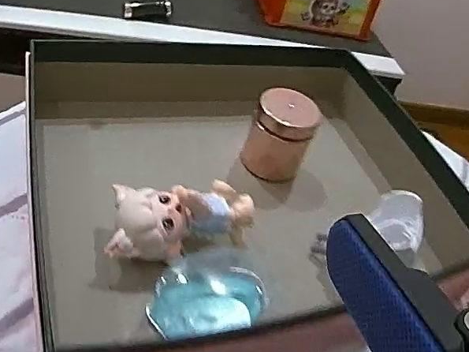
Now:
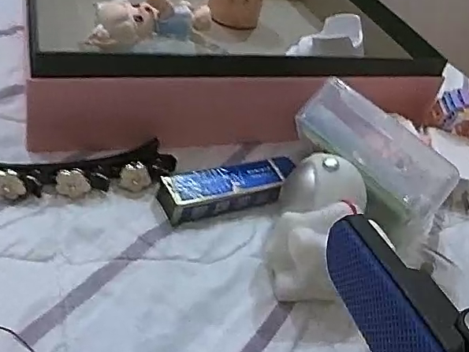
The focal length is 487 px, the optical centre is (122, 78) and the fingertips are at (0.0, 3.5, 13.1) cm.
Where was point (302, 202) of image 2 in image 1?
out of view
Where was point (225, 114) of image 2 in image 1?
out of view
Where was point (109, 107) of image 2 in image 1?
out of view
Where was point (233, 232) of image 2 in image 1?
out of view
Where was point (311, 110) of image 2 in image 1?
out of view
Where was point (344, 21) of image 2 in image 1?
[402, 203]
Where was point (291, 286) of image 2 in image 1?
out of view
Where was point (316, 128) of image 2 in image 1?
out of view
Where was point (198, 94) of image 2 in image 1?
[236, 350]
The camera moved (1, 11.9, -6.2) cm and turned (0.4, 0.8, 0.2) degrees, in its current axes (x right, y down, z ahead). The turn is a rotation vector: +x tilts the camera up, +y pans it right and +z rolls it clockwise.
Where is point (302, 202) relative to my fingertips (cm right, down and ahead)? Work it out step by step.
Match in image 1: out of view, so can't triangulate
Estimated depth ≈ 20.3 cm
Right of the camera ≈ 8.1 cm
Down from the camera ≈ 5.6 cm
From the fingertips = (right, down, depth) − fingertips = (8.1, 5.6, 20.3) − (0.0, 3.5, 13.1) = (8.1, 2.1, 7.2) cm
Between the fingers? no
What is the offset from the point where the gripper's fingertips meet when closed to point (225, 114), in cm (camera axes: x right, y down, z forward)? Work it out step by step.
Match in image 1: out of view, so can't triangulate
Estimated depth ≈ 27.0 cm
Right of the camera = (x − centre x) × depth ÷ focal length = (225 − 122) × 27.0 ÷ 487 = 5.7 cm
Down from the camera = (y − centre y) × depth ÷ focal length = (114 − 78) × 27.0 ÷ 487 = 2.0 cm
From the fingertips = (right, down, depth) − fingertips = (5.7, 2.0, 27.0) − (0.0, 3.5, 13.1) = (5.7, -1.5, 13.9) cm
Between the fingers? no
